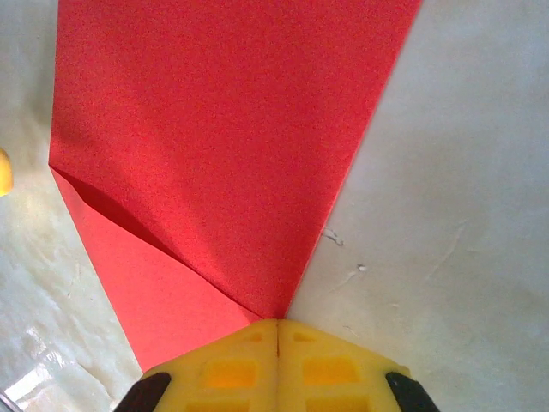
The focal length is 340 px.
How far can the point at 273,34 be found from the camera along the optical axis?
71mm

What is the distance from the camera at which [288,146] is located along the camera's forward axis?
3.03 inches

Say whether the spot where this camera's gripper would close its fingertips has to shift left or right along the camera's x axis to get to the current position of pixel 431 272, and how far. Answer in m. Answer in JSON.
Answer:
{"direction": "right", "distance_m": 0.032}

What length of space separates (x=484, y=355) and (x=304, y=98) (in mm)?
66

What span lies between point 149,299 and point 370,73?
0.323ft

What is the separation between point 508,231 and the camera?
61 millimetres

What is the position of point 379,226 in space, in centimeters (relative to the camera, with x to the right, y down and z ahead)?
(2.3, 0.4, 7.2)

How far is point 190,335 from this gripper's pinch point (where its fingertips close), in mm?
34

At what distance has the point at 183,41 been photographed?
0.082 m

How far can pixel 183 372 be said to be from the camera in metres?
0.064

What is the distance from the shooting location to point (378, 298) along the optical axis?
77 millimetres

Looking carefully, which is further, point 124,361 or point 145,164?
point 124,361

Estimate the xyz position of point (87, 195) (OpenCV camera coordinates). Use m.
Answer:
(-0.066, -0.005, 0.117)

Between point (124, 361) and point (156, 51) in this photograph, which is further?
point (124, 361)

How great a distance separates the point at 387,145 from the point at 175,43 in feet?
0.189

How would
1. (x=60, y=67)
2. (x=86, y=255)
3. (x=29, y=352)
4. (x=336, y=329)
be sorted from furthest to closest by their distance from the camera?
1. (x=29, y=352)
2. (x=86, y=255)
3. (x=60, y=67)
4. (x=336, y=329)

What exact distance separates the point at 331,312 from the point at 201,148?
0.176 feet

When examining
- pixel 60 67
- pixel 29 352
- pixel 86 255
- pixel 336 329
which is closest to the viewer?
pixel 336 329

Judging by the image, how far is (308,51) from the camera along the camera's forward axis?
0.226 ft

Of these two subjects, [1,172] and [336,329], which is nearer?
[336,329]

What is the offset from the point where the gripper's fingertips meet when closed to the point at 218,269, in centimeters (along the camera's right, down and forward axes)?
(-1.7, -1.8, 0.4)

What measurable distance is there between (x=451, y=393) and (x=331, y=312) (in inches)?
1.23

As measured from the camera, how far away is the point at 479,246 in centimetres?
6.4

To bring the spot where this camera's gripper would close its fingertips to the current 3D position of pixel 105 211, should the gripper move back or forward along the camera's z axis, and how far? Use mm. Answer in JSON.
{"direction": "forward", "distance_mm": 21}

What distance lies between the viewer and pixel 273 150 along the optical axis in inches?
3.11

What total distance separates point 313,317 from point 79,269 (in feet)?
0.335

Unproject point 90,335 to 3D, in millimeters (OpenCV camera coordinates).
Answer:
(-81, 55, 147)
